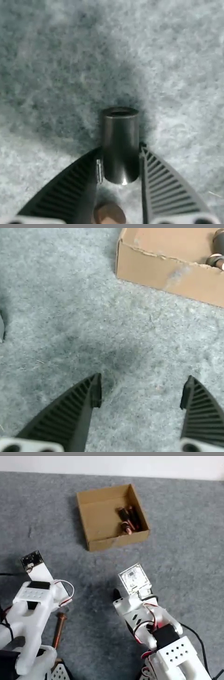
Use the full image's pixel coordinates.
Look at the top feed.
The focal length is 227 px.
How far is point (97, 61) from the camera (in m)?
0.106
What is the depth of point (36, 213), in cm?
8.1
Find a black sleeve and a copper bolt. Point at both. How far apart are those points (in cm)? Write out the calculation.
Black sleeve: pixel (120, 136), depth ~ 10.1 cm
Copper bolt: pixel (108, 222), depth ~ 11.9 cm
Difference in the image plane ~ 4.6 cm
Depth difference = 11.9 - 10.1 = 1.8 cm
Total distance = sqrt(difference in the image plane**2 + depth difference**2) = sqrt(4.6**2 + 1.8**2) = 4.9 cm
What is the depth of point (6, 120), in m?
0.113
